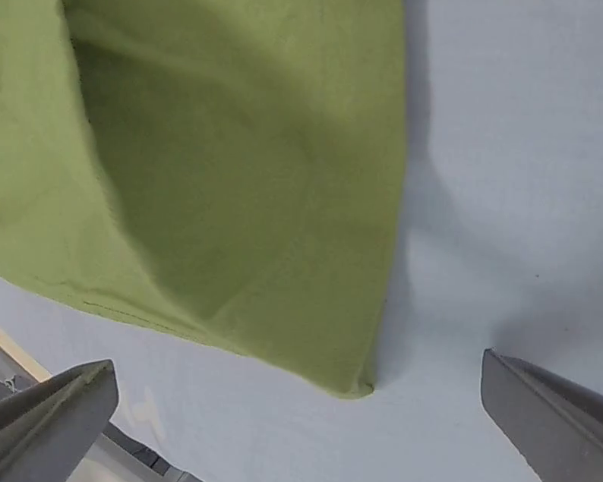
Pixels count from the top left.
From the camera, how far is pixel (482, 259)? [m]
~0.092 m
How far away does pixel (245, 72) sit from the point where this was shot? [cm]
~10.7 cm
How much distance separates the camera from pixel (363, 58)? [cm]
~9.1 cm
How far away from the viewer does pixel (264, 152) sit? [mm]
~113 mm
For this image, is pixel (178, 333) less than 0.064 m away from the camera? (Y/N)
N
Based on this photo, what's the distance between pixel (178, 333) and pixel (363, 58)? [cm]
~11.7 cm
